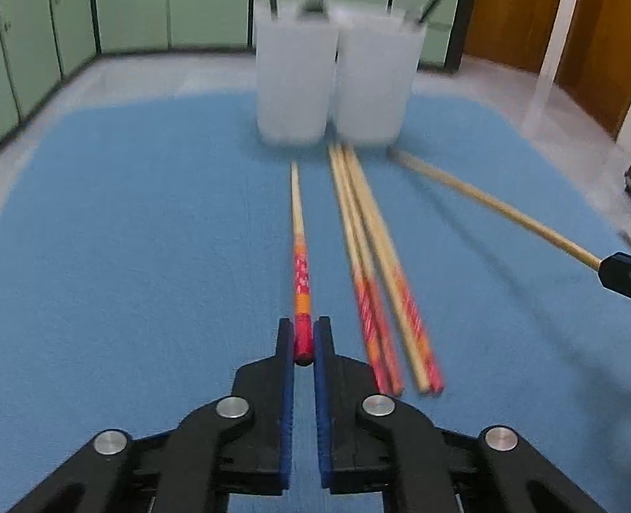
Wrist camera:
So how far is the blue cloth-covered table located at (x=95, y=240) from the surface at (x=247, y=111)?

0.224m

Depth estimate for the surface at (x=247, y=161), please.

It's roughly 0.334m from the lens.

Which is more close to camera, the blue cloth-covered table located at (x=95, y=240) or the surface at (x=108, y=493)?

The surface at (x=108, y=493), it seems.

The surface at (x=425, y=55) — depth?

I'd estimate 1.956m.

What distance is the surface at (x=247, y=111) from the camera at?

Roughly 0.402m from the viewpoint.

